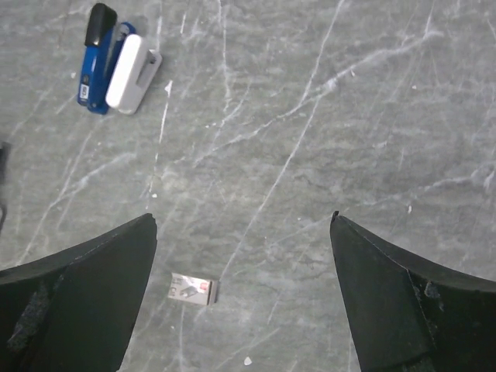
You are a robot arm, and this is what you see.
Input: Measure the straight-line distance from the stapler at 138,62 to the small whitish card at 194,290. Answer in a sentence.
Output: The segment joining the stapler at 138,62 and the small whitish card at 194,290 has a length of 31.4cm.
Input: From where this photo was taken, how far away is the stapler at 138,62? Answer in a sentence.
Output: The distance from the camera to the stapler at 138,62 is 41.8cm.
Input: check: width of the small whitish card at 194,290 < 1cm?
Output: No.
